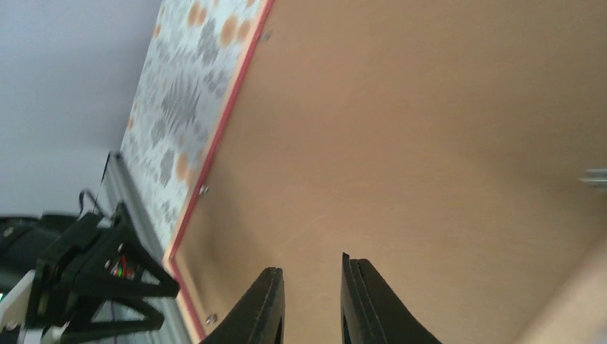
Let me know how far beyond the spot at column 442, row 296 the spot at column 276, row 254 sits along the viewing direction. Answer in centimeters. Leave out the unit.
Answer: 9.6
Using depth, how far is the spot at column 245, row 14 from the spot at column 442, row 296 (centimeters)? Leave out the unit.
Answer: 36.1
Compute the depth of the spot at column 571, row 76 in camera coordinates. Answer in centimeters. Leave out the unit.
Answer: 13.1
Measure the spot at column 515, row 26 to the spot at column 276, row 254, straight line. Answer in centimeters. Leave out the unit.
Answer: 21.3
Distance of the spot at column 527, row 28 from the lens (centimeters)? Leave out the unit.
Answer: 14.5
Find which of the spot at column 245, row 14 and the spot at column 515, row 26 lies farther from the camera.
Answer: spot at column 245, row 14
